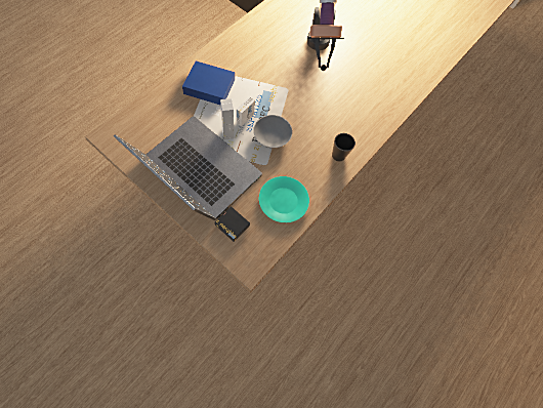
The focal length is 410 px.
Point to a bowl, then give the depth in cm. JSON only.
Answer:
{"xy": [273, 131], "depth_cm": 147.8}

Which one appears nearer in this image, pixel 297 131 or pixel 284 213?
pixel 284 213

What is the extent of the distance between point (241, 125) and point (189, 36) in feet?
4.914

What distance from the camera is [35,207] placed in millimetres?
2101

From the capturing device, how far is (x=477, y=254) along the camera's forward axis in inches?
86.59

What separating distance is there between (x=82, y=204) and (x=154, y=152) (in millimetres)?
962

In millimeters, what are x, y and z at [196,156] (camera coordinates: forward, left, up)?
(1404, 263, 166)

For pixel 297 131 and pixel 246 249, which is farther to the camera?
pixel 297 131

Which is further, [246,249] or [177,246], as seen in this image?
[177,246]

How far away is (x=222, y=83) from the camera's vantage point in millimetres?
1494

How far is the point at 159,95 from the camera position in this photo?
1.507m

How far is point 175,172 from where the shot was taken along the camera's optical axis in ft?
4.501

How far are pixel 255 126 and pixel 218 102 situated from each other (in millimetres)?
181

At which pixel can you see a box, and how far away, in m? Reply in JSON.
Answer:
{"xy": [245, 111], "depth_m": 1.419}

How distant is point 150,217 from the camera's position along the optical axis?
2.131m

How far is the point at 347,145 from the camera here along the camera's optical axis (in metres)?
1.431

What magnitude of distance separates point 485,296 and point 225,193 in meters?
1.516

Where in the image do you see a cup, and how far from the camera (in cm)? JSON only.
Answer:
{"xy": [343, 144], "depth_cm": 144.0}

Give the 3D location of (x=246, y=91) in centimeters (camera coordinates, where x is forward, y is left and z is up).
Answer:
(154.4, 9.7, 43.0)

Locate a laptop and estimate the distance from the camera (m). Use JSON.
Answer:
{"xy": [199, 168], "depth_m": 1.385}

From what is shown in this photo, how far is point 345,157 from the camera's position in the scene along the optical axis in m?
1.434
